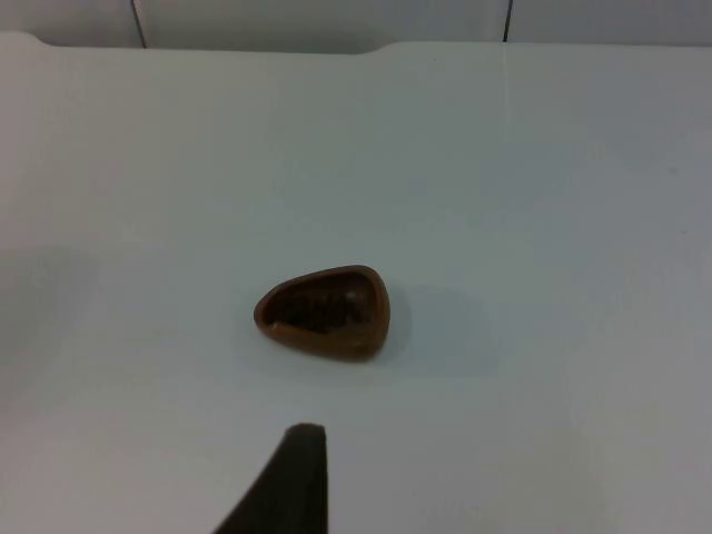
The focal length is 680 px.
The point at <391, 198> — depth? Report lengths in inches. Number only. 22.6
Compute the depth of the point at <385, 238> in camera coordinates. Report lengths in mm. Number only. 545
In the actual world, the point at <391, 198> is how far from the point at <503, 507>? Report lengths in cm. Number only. 27.6
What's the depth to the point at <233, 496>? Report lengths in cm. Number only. 40.6
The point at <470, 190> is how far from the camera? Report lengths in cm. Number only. 57.9
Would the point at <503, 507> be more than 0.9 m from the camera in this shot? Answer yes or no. No
